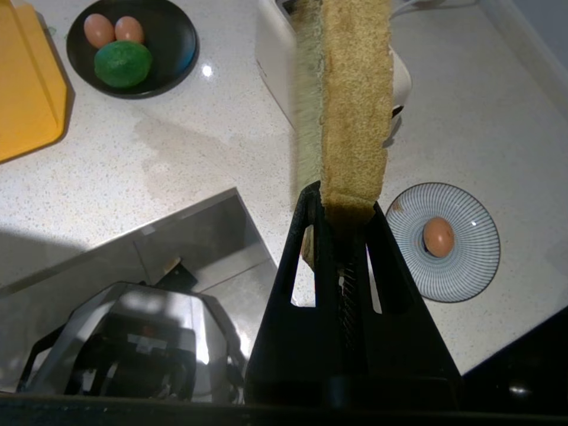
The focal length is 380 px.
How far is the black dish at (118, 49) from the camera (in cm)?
59.8
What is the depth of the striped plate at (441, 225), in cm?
56.2
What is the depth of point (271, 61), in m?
0.547
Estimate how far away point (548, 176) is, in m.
0.649
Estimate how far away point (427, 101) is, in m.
0.668
